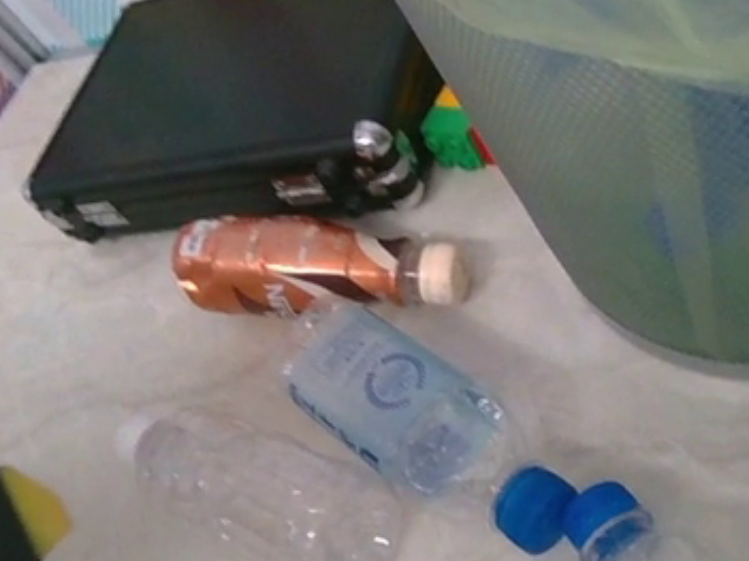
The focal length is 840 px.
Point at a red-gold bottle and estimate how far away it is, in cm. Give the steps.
Location: (240, 265)
Endpoints: (173, 267), (464, 267)
Apparent size = 464 − 173 = 291 px
Physical size ≈ 16.5 cm
Distance from the camera = focal length × physical size ÷ apparent size = 840 × 16.5 ÷ 291 = 47.6 cm
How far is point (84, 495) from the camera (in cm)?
49.3
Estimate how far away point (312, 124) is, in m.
0.477
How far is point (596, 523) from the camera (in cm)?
31.1
